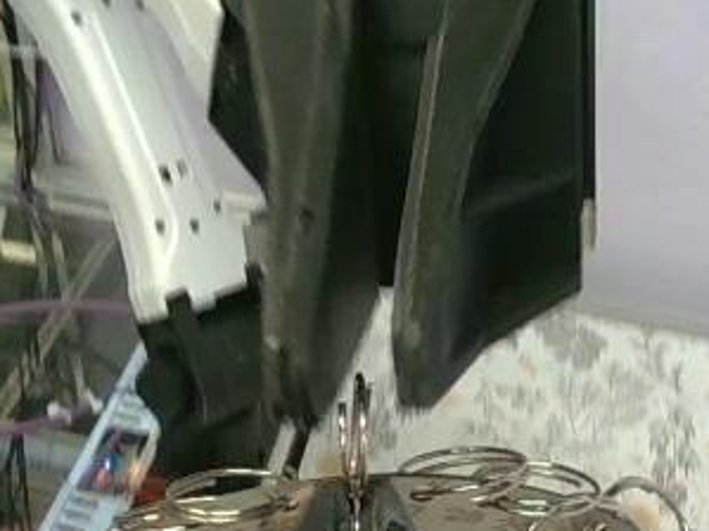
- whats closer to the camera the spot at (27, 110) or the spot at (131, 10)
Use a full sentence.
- Looking at the spot at (27, 110) and the spot at (131, 10), the camera sits closer to the spot at (131, 10).
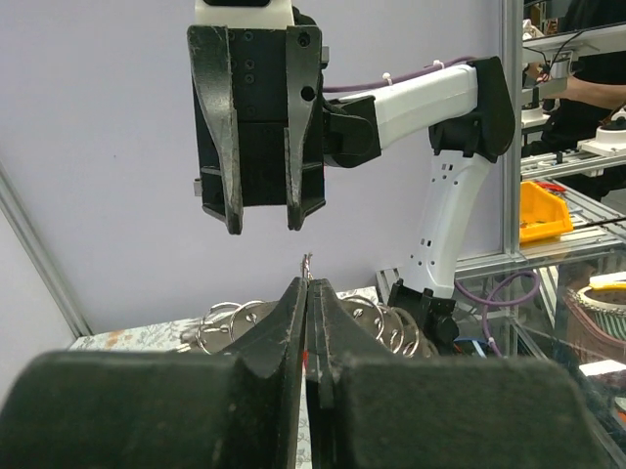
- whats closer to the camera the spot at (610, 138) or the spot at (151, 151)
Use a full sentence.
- Looking at the spot at (610, 138) and the spot at (151, 151), the camera sits closer to the spot at (151, 151).
